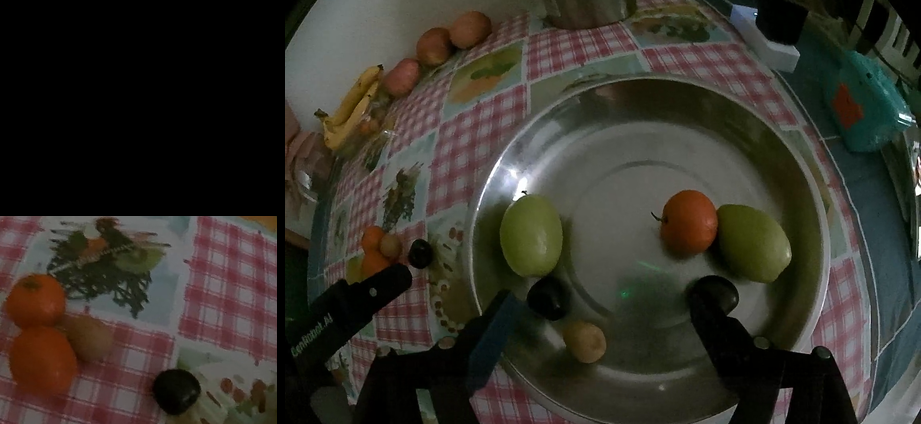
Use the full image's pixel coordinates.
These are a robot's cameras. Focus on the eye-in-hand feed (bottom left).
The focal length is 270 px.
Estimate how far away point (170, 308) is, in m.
0.185
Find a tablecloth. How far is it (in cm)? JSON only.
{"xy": [246, 278], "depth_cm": 20.2}
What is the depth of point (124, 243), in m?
0.194
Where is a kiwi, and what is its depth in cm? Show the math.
Pixel: (92, 337)
Endpoints: (75, 314), (103, 358)
Span in the image = √((103 − 75)² + (358 − 314)²) = 52 px
Real span ≈ 3.1 cm
Depth = focal length × real span ÷ span in the image = 270 × 3.1 ÷ 52 = 16.1 cm
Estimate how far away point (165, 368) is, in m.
0.173
